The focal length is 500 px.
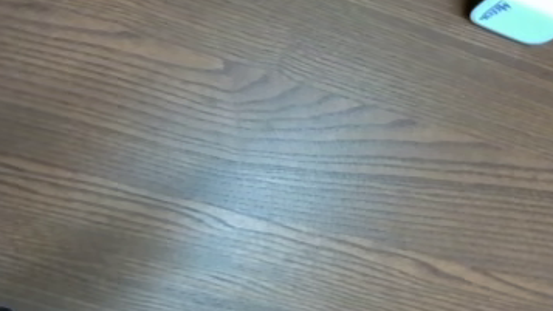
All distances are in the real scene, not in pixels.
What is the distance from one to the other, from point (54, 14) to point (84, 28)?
0.081 ft

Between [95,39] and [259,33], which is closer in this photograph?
[95,39]

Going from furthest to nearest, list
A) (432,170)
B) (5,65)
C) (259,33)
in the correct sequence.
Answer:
1. (432,170)
2. (259,33)
3. (5,65)

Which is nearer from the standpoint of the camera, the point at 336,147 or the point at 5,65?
the point at 5,65

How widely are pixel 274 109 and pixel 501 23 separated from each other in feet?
0.783

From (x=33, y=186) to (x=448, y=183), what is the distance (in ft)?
1.180

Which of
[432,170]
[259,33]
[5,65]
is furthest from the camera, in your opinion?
[432,170]

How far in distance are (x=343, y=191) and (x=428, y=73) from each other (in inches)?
5.60

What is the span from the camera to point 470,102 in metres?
0.488

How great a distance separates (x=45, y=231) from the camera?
0.381 meters

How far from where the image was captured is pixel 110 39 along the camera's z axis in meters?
0.407

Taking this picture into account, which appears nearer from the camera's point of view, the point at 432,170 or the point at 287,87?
the point at 287,87

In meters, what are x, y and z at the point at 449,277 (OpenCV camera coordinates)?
(0.160, 0.113, 0.465)

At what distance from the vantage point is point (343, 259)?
440mm

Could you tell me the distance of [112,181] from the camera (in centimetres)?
39.7

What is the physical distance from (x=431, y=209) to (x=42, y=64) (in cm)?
35.7

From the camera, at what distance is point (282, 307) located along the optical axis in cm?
42.3

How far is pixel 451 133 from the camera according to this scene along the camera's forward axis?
48.0 centimetres

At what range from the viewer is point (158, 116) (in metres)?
0.411

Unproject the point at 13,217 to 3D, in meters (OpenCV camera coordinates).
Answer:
(-0.200, 0.047, 0.376)

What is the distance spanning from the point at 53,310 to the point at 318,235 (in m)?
0.220

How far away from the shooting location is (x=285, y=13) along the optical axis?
1.469 ft

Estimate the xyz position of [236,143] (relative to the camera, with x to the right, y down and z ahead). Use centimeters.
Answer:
(-3.4, -1.0, 42.5)
